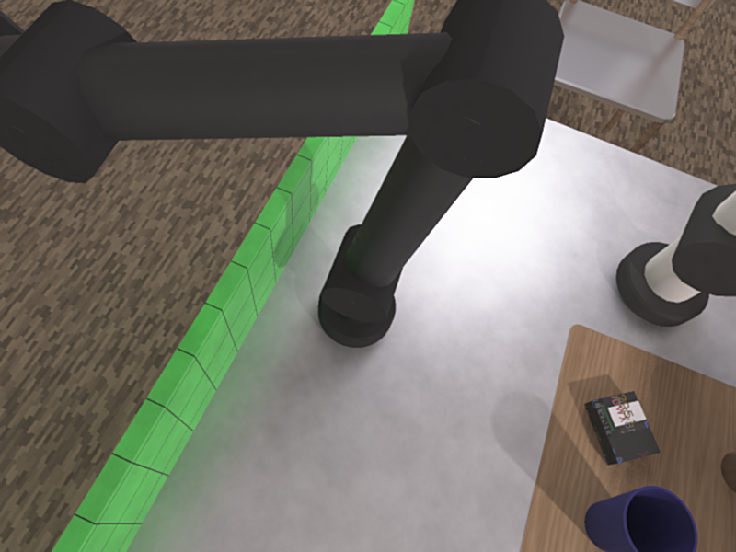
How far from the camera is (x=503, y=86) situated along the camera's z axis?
28.0 centimetres

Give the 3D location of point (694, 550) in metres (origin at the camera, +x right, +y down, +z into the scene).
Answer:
(0.345, 0.290, 0.548)

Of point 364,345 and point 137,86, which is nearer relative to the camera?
point 137,86

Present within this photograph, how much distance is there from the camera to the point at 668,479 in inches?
27.04

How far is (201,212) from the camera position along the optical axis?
71.11 inches

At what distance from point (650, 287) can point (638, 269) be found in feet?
0.106

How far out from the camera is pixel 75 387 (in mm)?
1511

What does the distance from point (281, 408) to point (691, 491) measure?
1.804ft

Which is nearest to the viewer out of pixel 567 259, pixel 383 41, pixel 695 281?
pixel 383 41

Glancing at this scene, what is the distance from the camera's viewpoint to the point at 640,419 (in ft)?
2.268

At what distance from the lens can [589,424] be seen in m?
0.707

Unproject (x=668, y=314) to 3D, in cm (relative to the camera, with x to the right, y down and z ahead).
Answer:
(43.8, 5.6, 75.6)

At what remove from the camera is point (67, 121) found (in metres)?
0.319

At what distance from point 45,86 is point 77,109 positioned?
20 millimetres

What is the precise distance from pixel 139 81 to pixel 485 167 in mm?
225

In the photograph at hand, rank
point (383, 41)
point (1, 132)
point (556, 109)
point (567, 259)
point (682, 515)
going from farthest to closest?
point (556, 109) → point (567, 259) → point (682, 515) → point (1, 132) → point (383, 41)

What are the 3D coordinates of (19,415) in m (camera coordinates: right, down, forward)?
(-0.983, 0.393, 1.462)

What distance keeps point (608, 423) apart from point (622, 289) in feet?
0.710

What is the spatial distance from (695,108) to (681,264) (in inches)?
81.99

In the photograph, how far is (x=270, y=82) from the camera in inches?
12.41

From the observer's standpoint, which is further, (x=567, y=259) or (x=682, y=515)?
(x=567, y=259)

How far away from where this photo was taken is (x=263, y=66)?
31.5 centimetres

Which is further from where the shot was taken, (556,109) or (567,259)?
(556,109)
